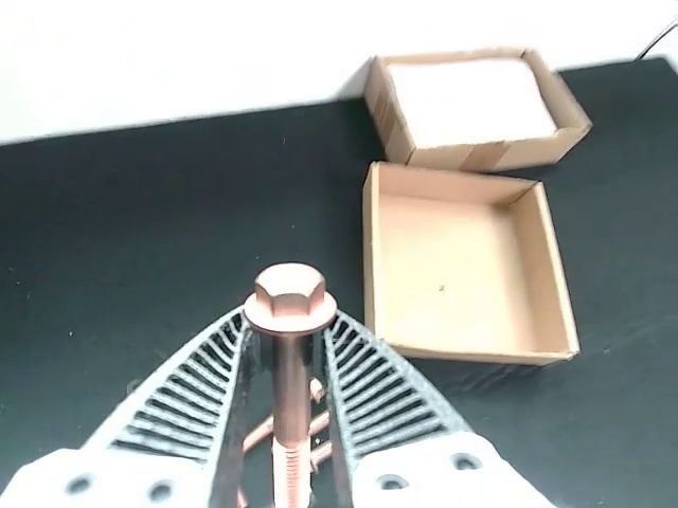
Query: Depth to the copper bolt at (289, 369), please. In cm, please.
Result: Approx. 12.5 centimeters.
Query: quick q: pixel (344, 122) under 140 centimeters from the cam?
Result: Yep.
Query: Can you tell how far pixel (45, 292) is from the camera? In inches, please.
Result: Approx. 17.1 inches.
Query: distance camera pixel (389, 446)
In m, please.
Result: Approx. 0.087 meters.
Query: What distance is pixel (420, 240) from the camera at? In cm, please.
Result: Approx. 51.8 centimeters.
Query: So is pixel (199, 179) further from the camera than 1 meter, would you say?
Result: Nope.
